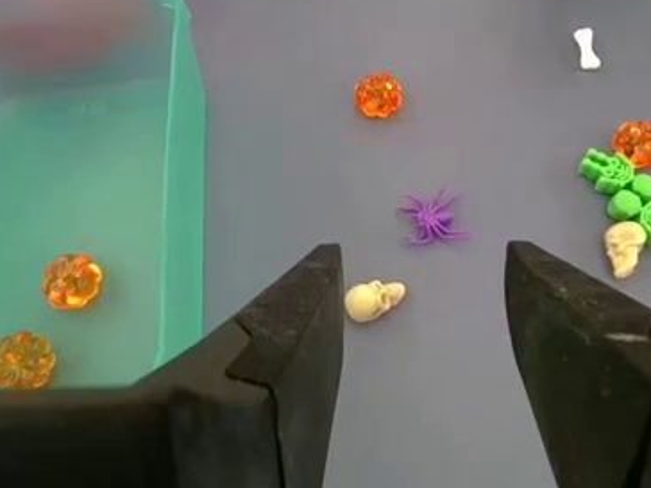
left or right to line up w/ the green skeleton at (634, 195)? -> Right
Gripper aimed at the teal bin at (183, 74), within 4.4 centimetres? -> No
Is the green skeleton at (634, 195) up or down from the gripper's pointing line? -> Down
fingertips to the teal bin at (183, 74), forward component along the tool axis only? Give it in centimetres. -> 15.4 centimetres
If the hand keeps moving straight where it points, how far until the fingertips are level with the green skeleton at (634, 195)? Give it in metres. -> 0.139 metres
